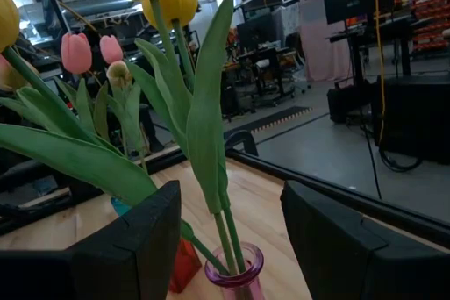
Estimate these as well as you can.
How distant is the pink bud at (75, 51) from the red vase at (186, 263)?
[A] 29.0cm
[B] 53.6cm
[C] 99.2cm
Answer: A
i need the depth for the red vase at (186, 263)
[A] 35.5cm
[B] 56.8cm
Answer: A
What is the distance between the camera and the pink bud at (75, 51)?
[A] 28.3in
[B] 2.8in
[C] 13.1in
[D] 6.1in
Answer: C
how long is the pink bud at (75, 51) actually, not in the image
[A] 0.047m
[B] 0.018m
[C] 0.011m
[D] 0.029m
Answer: A
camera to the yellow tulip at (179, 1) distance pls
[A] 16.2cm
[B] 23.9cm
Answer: A
